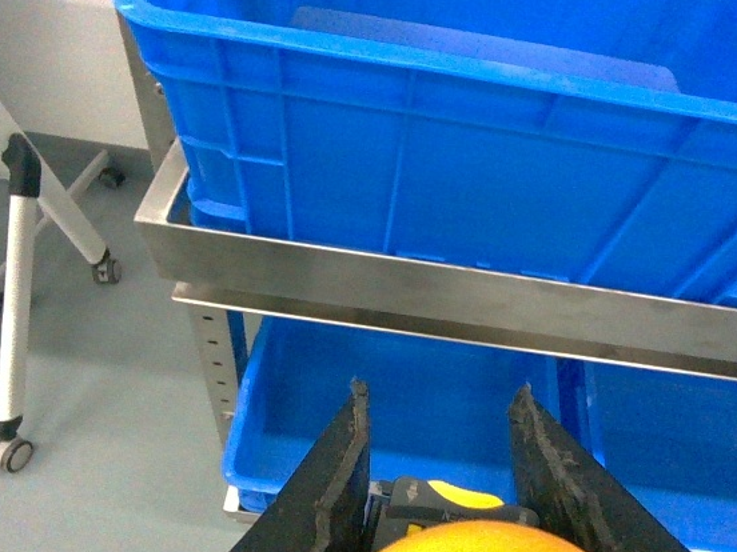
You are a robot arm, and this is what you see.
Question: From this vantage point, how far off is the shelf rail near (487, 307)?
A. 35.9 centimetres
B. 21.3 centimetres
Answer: A

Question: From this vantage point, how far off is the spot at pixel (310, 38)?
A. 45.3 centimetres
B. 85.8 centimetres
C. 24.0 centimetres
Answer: C

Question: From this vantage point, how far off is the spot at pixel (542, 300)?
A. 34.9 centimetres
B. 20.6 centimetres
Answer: A

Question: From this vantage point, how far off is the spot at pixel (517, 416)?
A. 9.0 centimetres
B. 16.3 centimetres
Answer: A

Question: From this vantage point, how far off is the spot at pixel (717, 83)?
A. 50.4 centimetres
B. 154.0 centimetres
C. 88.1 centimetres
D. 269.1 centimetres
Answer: A

